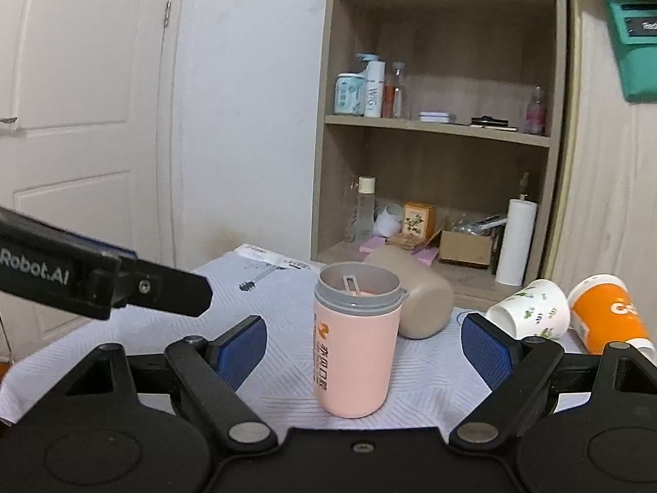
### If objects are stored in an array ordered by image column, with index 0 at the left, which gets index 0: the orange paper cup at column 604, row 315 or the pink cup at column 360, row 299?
The pink cup.

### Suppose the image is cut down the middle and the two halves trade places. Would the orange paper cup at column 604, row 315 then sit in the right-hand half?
No.

